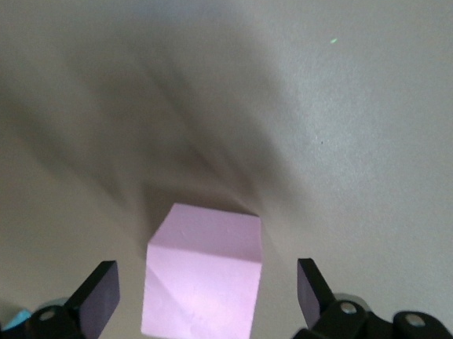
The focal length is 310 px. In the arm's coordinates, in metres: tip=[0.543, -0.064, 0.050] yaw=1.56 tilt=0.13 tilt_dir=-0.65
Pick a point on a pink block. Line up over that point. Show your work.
Pink block: pixel (202, 276)
Spot straight below the gripper: (208, 263)
Offset right in the picture ≈ -0.003 m
Offset up in the picture ≈ -0.005 m
Picture right, in the arm's axes = (cos(yaw), sin(yaw)) = (cos(1.56), sin(1.56)) = (0.011, 1.000)
Picture up, in the arm's axes = (-sin(yaw), cos(yaw)) = (-1.000, 0.011)
Move = offset right × picture right + offset up × picture up = -0.003 × (0.011, 1.000) + (-0.005) × (-1.000, 0.011) = (0.005, -0.003) m
Target = tip + move = (0.543, -0.064) + (0.005, -0.003) = (0.548, -0.067) m
Length of the move = √(0.005² + (-0.003)²) = 0.006 m
Lined up already (within 0.02 m)? 0.006 < 0.02, so yes
